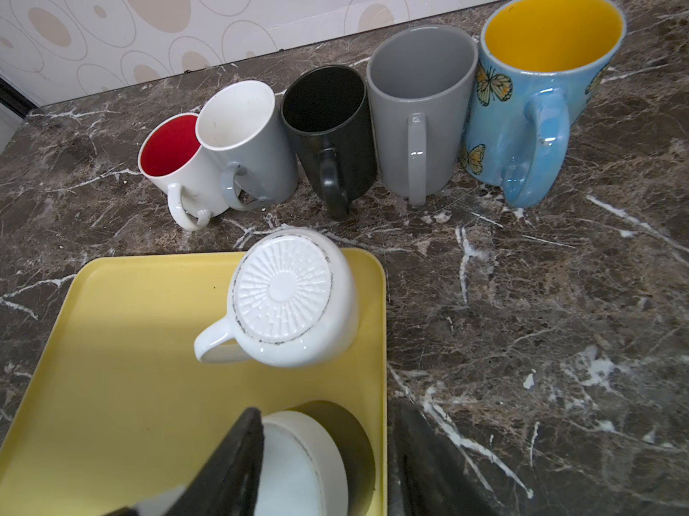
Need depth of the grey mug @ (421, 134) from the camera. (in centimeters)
Somewhere near 21.0 centimeters.
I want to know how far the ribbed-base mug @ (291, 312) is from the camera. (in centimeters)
The camera is 18.7 centimeters from the ribbed-base mug @ (291, 312).
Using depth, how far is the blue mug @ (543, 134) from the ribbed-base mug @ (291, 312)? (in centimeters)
Somewhere around 19.4 centimeters.
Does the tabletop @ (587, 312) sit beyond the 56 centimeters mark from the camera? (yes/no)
No.
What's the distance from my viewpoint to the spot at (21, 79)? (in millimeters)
559 millimeters from the camera.
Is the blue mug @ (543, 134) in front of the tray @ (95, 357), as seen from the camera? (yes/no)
Yes.
